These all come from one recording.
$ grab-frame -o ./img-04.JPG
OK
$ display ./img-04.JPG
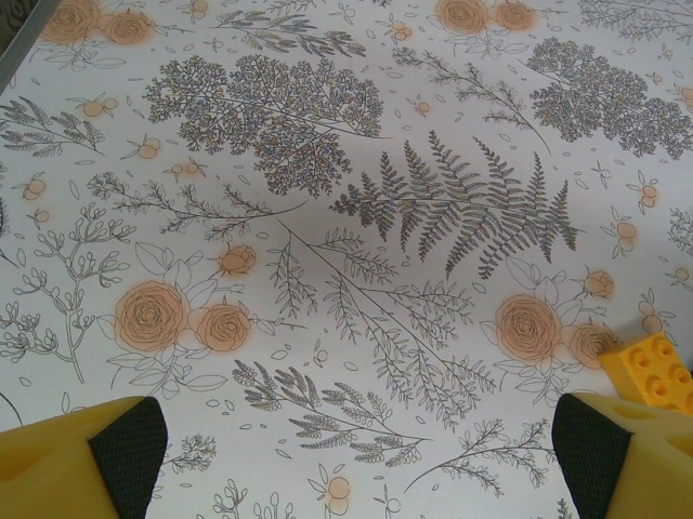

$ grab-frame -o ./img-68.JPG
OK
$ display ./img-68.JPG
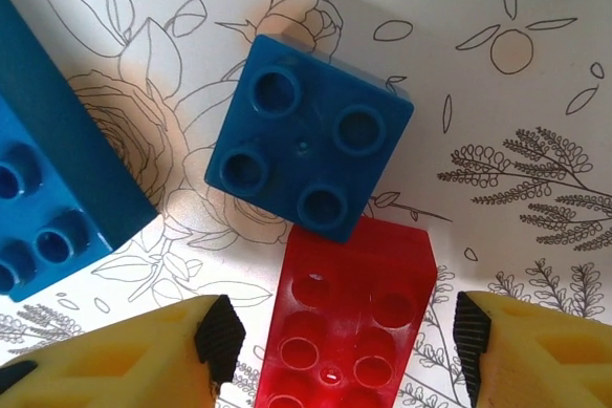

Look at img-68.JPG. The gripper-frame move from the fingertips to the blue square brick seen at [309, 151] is 0.7 cm left, 4.0 cm up and 0.0 cm forward.
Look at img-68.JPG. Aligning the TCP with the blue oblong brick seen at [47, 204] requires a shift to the left.
